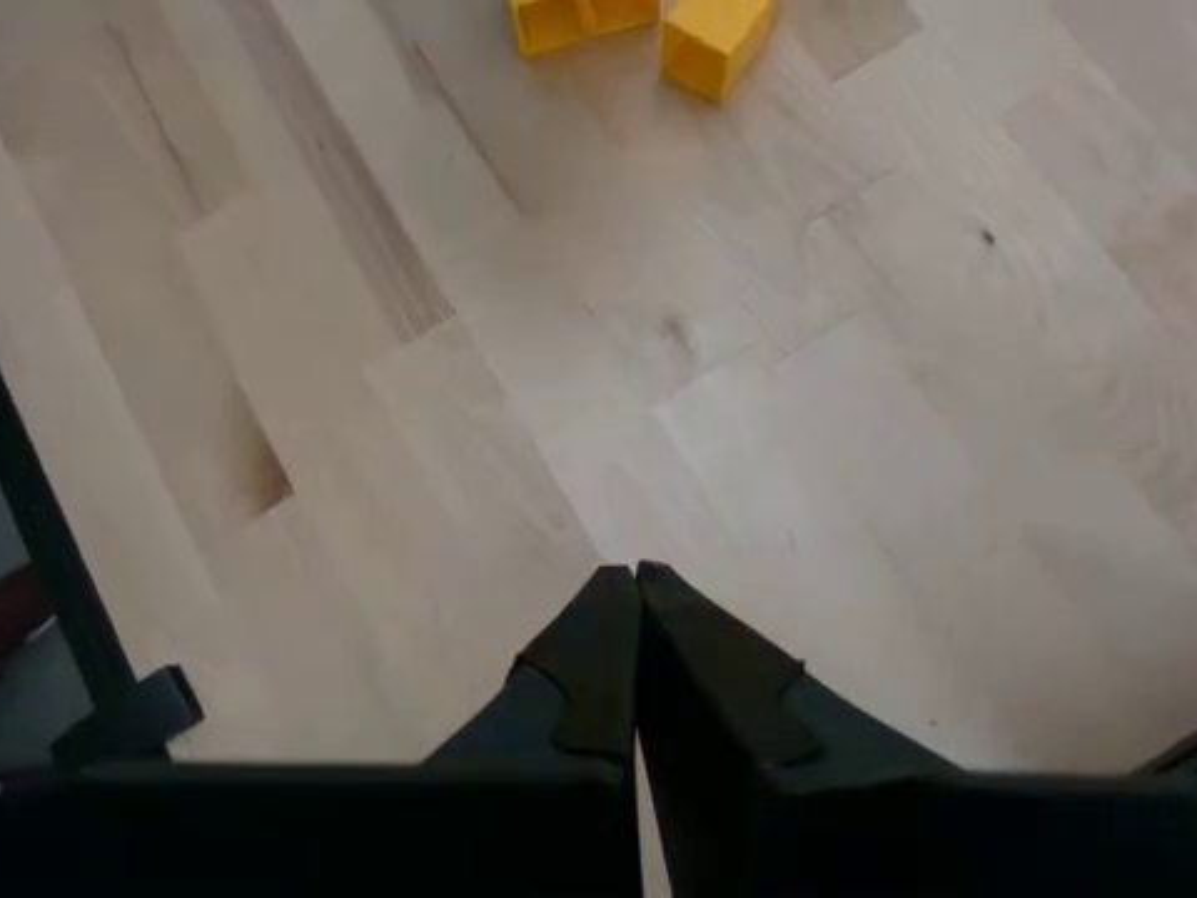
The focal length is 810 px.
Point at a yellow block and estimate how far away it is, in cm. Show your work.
Pixel: (699, 46)
Endpoints: (664, 51), (756, 51)
Size in pixels = 756 − 664 = 92 px
Physical size ≈ 3.7 cm
Distance = focal length × physical size ÷ size in pixels = 810 × 3.7 ÷ 92 = 32.6 cm
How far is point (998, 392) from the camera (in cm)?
31.0
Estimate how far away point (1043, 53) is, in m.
0.334
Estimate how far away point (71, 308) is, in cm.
35.5
